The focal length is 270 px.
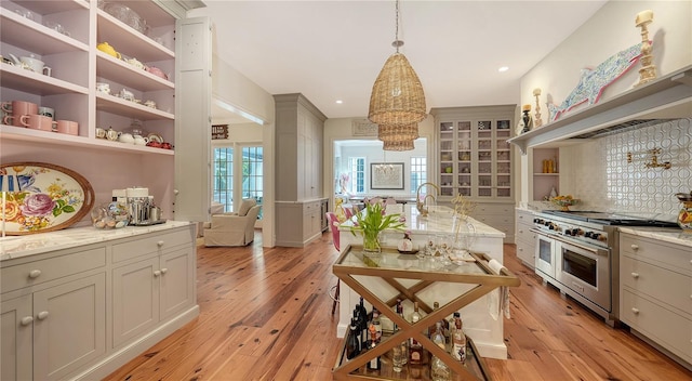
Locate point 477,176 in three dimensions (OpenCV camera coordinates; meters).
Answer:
(2.86, -0.29, 5.82)

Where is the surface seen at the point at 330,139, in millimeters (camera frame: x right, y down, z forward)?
(-403, -1322, 6879)

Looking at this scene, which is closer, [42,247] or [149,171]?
[42,247]

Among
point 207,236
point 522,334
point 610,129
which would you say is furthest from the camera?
point 207,236

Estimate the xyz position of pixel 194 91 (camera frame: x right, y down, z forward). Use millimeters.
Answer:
(-1359, -885, 2391)

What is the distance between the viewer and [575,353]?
6.39 ft

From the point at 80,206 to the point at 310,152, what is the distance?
4260 millimetres

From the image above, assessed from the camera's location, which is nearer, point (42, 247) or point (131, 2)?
point (42, 247)

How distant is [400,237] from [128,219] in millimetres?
2100

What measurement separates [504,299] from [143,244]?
2453 millimetres

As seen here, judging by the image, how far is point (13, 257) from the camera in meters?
1.27

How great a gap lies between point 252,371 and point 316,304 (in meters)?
1.04

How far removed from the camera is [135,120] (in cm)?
242

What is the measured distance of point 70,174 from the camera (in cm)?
191

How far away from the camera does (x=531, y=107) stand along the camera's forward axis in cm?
403

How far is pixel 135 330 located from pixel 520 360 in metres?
2.70

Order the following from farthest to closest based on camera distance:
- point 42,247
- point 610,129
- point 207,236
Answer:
point 207,236 → point 610,129 → point 42,247

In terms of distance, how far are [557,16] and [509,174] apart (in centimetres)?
351

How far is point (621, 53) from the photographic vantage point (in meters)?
2.46

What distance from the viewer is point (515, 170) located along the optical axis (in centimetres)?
562

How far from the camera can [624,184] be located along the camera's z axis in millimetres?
2836

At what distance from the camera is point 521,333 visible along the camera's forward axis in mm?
2203

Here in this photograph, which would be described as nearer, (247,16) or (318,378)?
(318,378)
